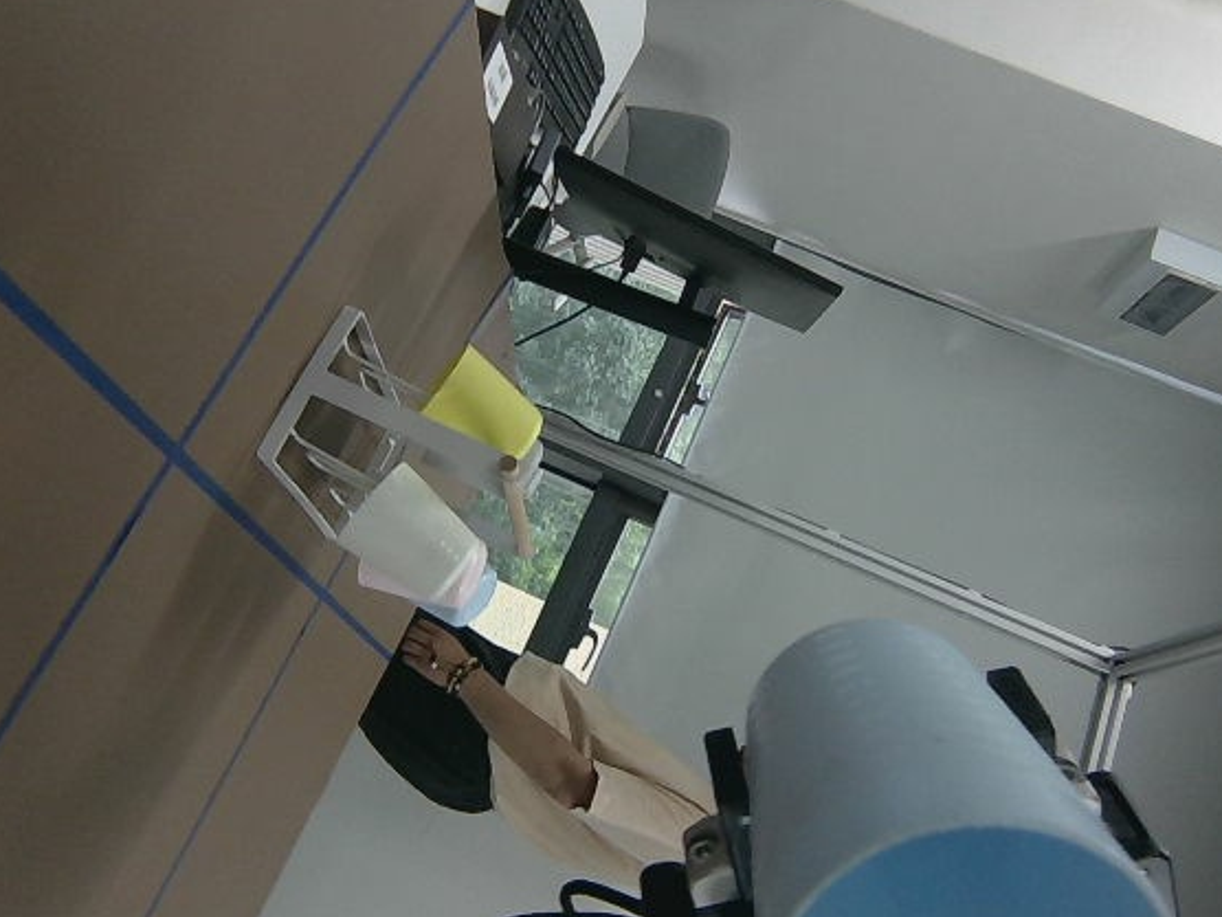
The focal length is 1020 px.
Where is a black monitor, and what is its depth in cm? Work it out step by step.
Location: (680, 240)
Endpoints: (561, 180), (823, 311)
Size in pixels = √((823 − 561)² + (311 − 180)²) = 293 px
Real size ≈ 31.3 cm
Depth = focal length × real size / size in pixels = 1020 × 31.3 / 293 = 109.0 cm
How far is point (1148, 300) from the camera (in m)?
2.560
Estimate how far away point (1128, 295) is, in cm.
257.8
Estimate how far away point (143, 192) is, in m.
0.491
